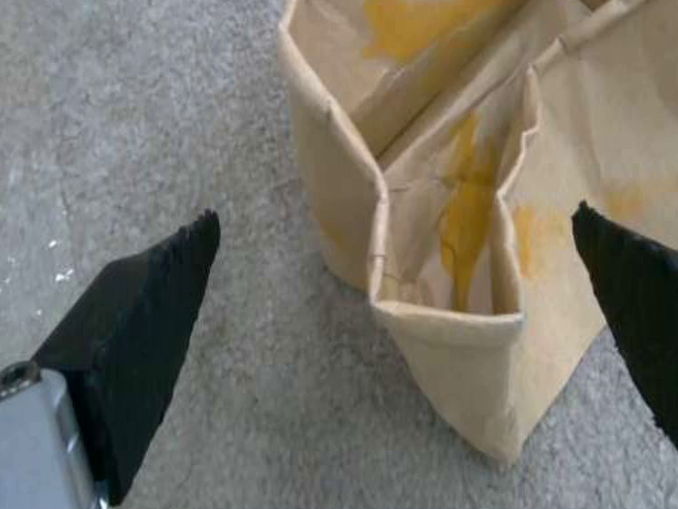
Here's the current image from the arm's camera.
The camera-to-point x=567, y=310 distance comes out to 16 centimeters.
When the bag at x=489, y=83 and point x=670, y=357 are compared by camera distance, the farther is the bag at x=489, y=83.
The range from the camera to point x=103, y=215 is 18 centimeters.
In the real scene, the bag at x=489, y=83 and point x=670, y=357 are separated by 10 centimeters, point to point.
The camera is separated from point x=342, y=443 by 16 centimeters.
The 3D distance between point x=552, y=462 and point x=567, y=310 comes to 4 centimeters.
